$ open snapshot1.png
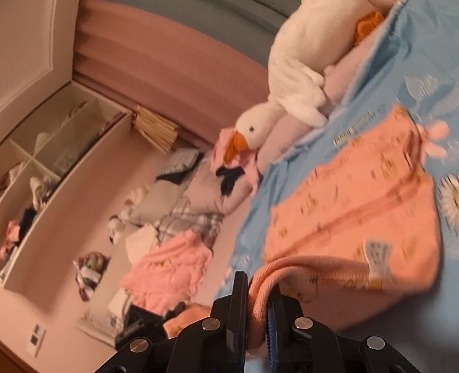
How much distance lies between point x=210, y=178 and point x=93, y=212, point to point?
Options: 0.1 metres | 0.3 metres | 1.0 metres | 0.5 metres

1.0 metres

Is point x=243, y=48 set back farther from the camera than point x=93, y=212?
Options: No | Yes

No

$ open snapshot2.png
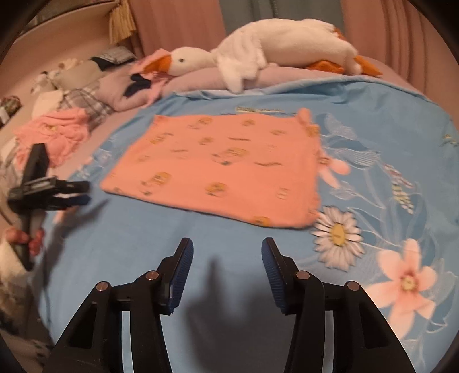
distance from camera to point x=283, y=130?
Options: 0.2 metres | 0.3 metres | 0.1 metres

0.3 metres

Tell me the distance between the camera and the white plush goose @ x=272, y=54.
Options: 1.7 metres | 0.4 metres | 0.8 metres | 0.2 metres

0.4 metres

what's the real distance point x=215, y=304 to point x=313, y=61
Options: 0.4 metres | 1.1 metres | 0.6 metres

0.6 metres

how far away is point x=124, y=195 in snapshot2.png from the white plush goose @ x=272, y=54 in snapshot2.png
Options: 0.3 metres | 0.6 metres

0.6 metres

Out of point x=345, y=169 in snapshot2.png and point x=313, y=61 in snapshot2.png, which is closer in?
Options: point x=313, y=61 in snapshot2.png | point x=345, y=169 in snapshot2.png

point x=345, y=169 in snapshot2.png

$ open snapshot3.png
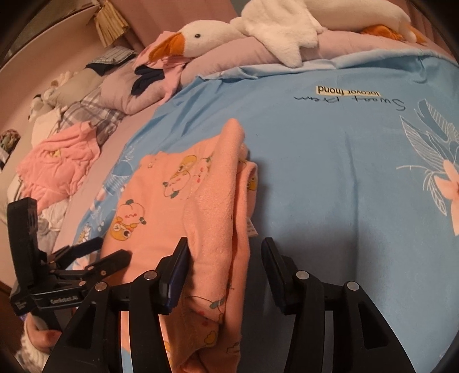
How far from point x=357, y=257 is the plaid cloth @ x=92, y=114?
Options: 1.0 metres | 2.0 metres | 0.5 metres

1.0 metres

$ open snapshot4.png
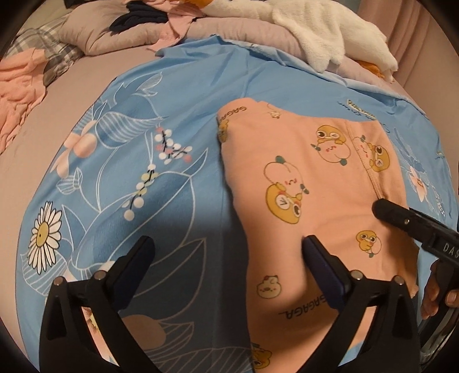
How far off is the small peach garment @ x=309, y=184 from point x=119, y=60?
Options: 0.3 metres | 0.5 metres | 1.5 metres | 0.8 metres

0.5 metres

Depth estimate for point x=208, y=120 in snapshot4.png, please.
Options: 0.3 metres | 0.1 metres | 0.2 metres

0.2 metres

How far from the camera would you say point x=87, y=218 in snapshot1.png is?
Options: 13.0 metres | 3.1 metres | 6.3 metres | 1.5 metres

1.5 metres

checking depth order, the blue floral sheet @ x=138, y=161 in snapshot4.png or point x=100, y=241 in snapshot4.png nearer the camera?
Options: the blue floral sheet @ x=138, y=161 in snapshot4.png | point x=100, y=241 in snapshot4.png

point x=100, y=241 in snapshot4.png

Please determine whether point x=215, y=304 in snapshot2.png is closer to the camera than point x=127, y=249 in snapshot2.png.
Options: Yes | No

Yes

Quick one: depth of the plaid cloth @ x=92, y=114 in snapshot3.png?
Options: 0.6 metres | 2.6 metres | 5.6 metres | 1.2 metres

0.6 metres

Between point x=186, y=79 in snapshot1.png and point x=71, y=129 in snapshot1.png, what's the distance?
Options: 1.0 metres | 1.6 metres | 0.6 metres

1.0 metres

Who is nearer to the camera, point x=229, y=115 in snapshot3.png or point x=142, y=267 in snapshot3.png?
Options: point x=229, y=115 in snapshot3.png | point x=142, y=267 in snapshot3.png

point x=142, y=267 in snapshot3.png

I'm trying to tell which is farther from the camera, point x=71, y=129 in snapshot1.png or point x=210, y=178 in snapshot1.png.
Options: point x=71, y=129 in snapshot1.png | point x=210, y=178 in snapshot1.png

point x=71, y=129 in snapshot1.png

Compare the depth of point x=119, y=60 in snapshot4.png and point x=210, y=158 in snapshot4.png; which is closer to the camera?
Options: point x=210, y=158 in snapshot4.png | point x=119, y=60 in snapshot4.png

point x=210, y=158 in snapshot4.png

